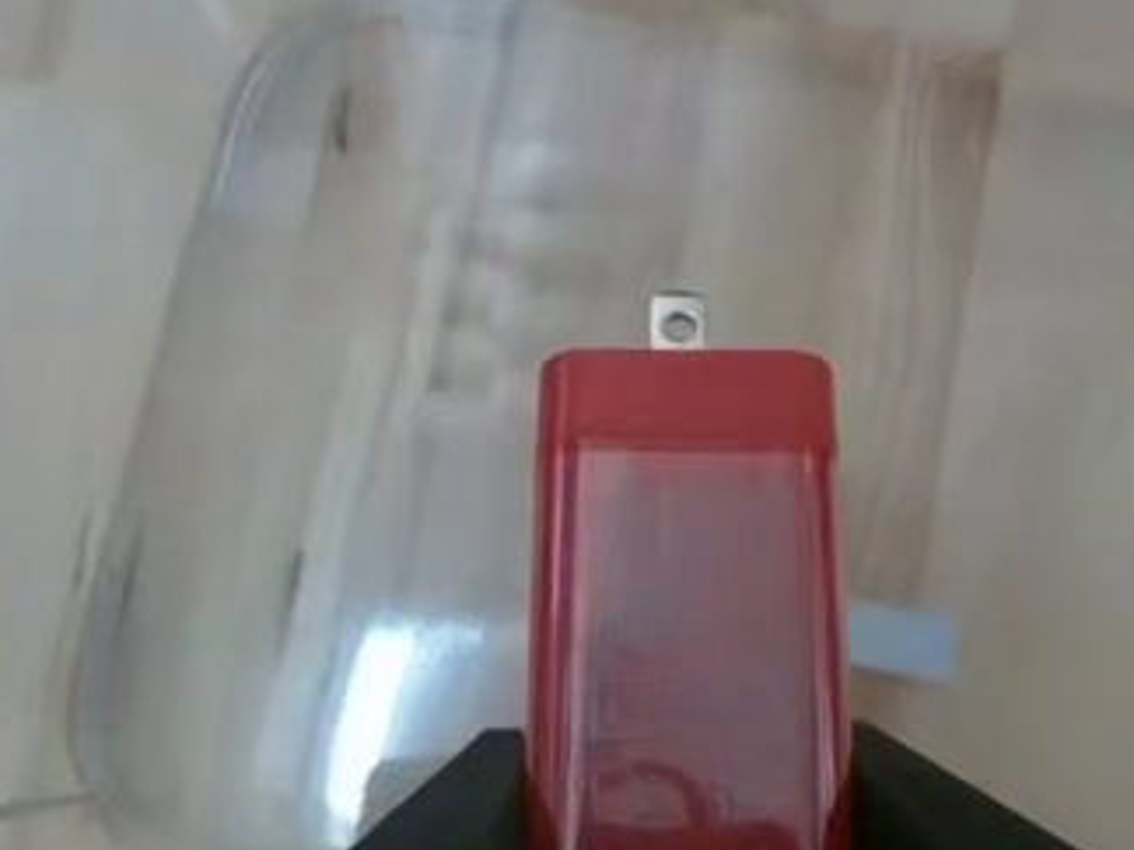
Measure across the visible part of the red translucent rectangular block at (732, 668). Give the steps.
True size ≈ 2.7 cm
Edge pixels: (534, 665), (839, 670)
Size in the image = √((839 − 534)² + (670 − 665)²) = 305 px
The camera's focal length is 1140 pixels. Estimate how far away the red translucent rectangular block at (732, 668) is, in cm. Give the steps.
Depth = focal length × true size / size in the image = 1140 × 2.7 / 305 = 10.1 cm
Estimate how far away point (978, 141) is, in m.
0.179
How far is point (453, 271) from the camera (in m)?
0.183
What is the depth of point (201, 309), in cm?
18.6
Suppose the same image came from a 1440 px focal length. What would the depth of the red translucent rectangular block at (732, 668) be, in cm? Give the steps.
Depth = focal length × true size / size in the image = 1440 × 2.7 / 305 = 12.7 cm
